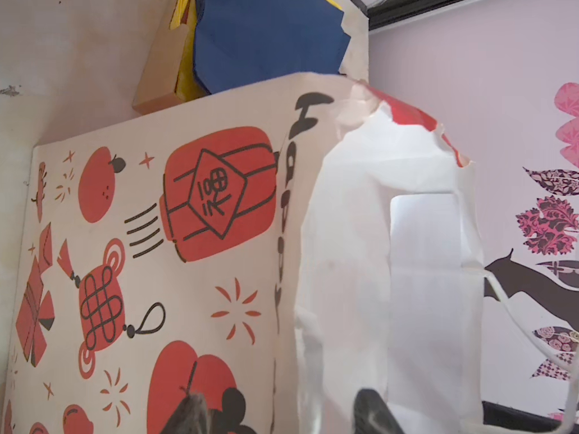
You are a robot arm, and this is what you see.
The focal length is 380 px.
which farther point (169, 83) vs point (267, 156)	point (169, 83)
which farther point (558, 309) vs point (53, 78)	point (558, 309)
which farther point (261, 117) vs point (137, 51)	point (137, 51)
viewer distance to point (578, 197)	58.4 cm
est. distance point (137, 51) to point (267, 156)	27.3 cm
